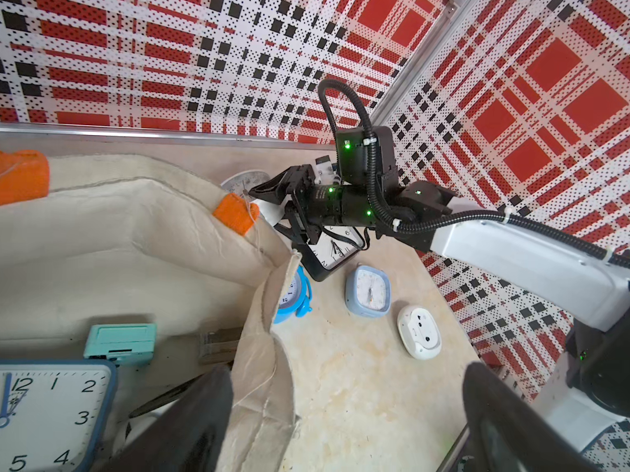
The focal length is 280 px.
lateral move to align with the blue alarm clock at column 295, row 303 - 8.7 centimeters left
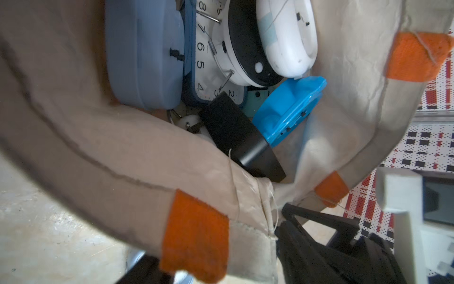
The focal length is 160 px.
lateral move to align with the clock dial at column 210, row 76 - 2.7 centimeters left
